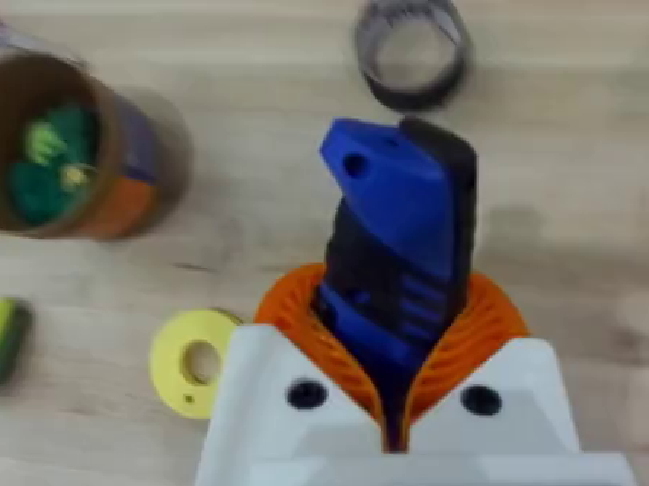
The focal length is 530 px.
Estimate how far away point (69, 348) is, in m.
0.482
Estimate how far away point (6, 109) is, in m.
0.429
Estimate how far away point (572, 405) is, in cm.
41.4
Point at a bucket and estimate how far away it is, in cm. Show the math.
Location: (31, 82)
Endpoints: (52, 57), (52, 236)
Size in pixels = 236 - 57 = 179 px
Actual size ≈ 14.0 cm
Distance = focal length · actual size / size in pixels = 530 · 14.0 / 179 = 41.5 cm
